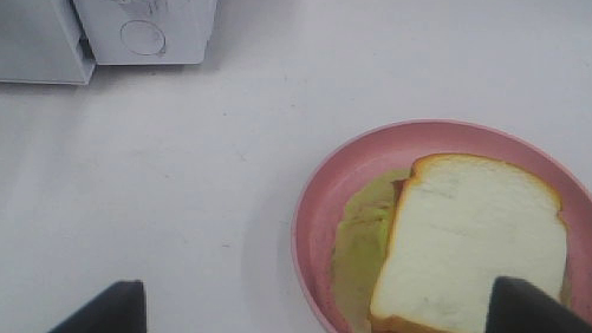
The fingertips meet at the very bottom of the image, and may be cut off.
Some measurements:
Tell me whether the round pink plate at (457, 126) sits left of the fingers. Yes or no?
No

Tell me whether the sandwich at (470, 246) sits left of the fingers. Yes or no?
No

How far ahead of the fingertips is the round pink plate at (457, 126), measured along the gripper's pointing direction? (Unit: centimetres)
32.5cm

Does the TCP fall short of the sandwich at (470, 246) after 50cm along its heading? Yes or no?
No

